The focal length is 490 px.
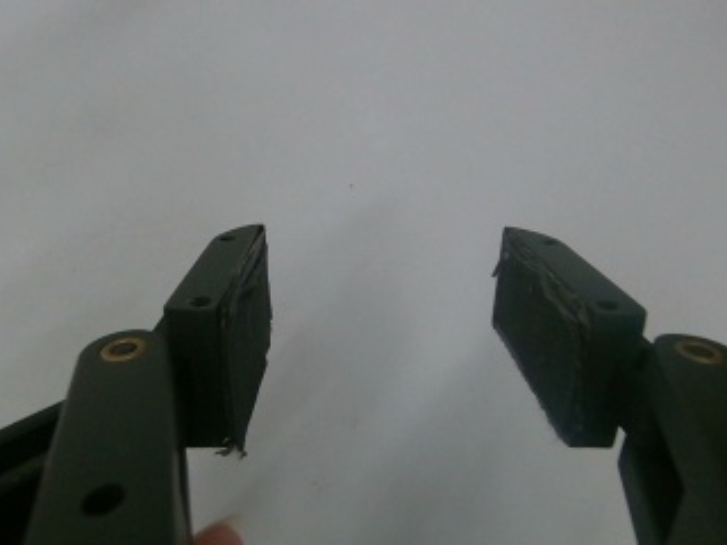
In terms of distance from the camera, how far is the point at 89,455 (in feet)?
0.185

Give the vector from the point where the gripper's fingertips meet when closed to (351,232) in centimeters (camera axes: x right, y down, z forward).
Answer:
(-0.6, -0.8, 5.3)

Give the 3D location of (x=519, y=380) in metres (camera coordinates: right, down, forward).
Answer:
(0.048, 0.034, 0.155)

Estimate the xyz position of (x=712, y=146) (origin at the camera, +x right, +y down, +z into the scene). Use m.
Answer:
(0.133, -0.048, 0.190)

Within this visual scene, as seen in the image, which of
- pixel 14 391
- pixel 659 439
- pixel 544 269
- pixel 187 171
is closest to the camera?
pixel 659 439

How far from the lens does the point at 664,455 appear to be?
68mm

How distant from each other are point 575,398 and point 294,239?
101mm

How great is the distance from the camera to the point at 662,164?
18.5 cm

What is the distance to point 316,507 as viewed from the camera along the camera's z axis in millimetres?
136

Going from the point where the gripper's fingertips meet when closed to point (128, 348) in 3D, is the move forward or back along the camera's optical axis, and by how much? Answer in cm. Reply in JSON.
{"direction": "back", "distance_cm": 3.2}

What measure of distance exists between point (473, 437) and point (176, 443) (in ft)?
0.354

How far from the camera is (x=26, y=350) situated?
13.8cm

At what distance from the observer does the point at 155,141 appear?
0.161m

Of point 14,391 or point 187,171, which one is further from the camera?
point 187,171

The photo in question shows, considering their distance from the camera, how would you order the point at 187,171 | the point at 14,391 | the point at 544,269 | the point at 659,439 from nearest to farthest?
the point at 659,439
the point at 544,269
the point at 14,391
the point at 187,171

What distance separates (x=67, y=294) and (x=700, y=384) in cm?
15.4

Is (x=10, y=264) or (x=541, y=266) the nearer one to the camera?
(x=541, y=266)

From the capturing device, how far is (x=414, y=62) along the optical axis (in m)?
0.183

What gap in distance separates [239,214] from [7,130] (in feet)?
0.262

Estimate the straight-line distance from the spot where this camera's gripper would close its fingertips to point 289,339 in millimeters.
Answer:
54

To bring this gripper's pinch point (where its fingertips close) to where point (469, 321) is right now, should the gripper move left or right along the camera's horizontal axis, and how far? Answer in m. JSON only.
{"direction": "right", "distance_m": 0.031}

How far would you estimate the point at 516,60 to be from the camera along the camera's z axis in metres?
0.190

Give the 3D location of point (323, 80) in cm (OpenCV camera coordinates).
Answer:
(-1.4, -6.9, 17.6)

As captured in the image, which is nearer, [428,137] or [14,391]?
[14,391]

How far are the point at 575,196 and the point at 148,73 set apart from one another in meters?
0.155

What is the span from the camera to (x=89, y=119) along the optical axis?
0.160 m

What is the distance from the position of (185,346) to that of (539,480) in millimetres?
118
